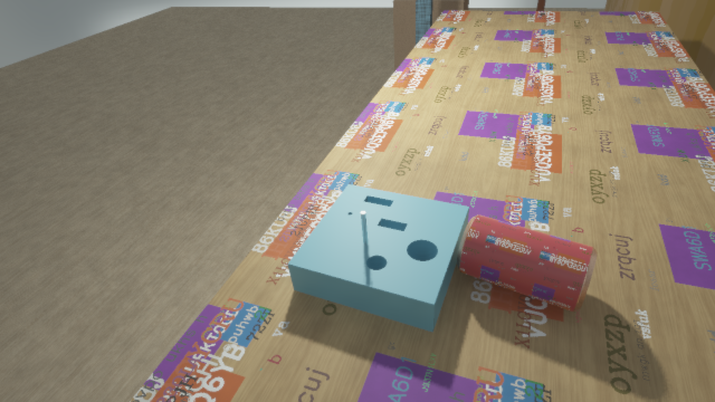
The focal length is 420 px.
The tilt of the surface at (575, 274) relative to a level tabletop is 42 deg.
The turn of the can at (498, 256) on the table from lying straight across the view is 32 deg.
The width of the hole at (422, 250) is 3 centimetres.
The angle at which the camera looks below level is 37 deg.
